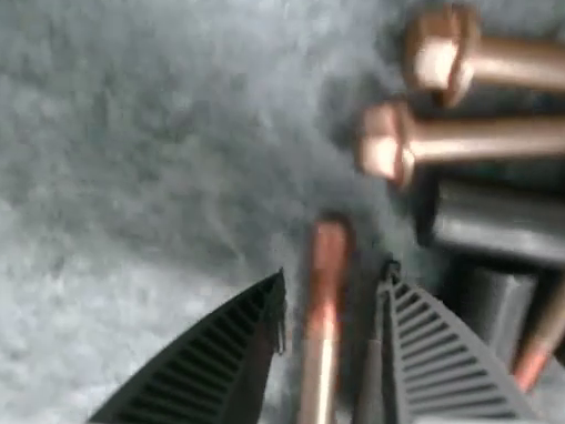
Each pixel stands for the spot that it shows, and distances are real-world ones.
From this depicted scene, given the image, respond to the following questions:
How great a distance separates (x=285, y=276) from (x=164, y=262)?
0.101 feet

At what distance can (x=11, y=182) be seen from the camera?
0.406ft

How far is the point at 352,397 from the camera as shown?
0.140 m

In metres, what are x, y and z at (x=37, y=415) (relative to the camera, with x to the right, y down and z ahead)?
(-0.069, 0.058, 0.144)

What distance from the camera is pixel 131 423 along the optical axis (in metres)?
0.085

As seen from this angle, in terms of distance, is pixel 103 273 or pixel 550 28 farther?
pixel 103 273

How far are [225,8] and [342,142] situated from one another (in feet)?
0.128

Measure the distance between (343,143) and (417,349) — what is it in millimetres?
49

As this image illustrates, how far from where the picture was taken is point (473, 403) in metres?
0.082

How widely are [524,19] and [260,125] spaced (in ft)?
0.203

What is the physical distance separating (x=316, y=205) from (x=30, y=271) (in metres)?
0.075

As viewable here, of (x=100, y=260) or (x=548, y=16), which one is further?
(x=100, y=260)

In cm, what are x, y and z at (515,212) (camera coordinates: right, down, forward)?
(5.1, 0.0, 10.9)

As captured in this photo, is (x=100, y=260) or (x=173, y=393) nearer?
(x=173, y=393)

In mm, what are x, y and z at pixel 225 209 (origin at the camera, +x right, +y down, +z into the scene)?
(-14, -1, 123)

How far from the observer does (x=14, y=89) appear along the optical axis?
0.117 meters

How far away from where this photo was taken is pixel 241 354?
103 mm

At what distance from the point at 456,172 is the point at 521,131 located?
0.017 metres

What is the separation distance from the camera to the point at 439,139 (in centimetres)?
10.8

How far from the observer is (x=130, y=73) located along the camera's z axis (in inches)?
4.50

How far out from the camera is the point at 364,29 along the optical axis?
0.110 meters
